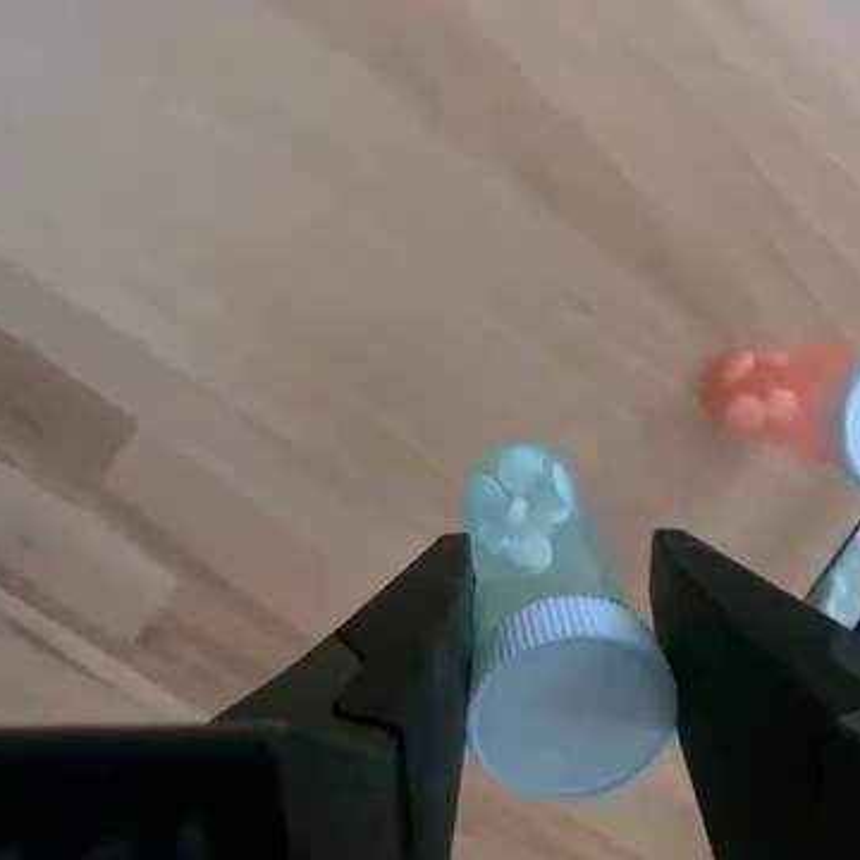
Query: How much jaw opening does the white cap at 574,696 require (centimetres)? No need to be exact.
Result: about 2 cm
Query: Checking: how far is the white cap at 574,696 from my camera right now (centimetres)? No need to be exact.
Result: about 9 cm
